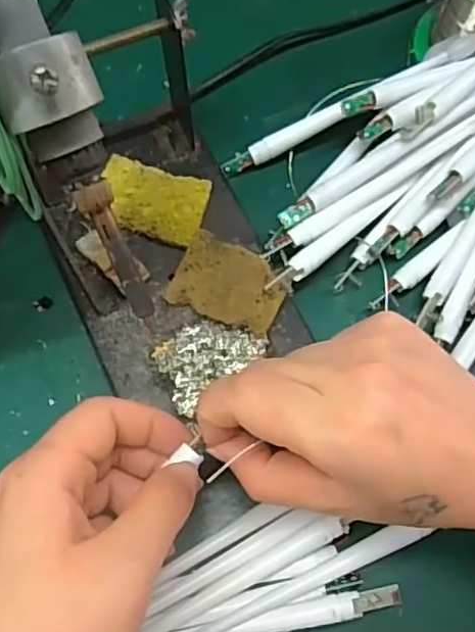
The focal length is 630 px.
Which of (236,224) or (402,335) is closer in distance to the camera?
(402,335)

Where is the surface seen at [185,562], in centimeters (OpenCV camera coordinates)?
(-2.3, 10.8, 26.5)

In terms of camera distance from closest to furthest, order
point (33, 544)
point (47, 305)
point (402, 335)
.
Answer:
point (33, 544)
point (402, 335)
point (47, 305)

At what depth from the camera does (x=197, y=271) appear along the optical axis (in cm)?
31.8

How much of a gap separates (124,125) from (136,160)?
2.7 cm

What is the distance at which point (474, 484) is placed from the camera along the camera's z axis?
0.218 metres

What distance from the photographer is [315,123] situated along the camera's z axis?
34.7 cm

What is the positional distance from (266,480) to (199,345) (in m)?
0.095

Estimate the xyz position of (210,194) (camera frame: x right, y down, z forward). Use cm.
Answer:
(-1.4, -6.4, 34.2)

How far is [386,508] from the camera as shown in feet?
0.707

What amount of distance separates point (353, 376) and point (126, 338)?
0.142 m

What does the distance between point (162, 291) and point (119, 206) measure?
0.170 ft

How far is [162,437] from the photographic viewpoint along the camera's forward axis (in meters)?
0.243

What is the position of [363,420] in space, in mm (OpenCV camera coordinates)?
(41, 34, 199)

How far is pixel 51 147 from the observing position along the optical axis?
19.9 centimetres

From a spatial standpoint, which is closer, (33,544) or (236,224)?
(33,544)

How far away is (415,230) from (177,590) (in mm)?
215

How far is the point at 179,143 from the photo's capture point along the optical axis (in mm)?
353

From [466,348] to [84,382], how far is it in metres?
0.193

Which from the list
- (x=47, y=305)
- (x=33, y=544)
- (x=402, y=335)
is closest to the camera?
(x=33, y=544)

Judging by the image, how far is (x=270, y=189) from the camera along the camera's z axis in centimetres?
35.7

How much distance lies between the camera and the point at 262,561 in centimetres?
26.4
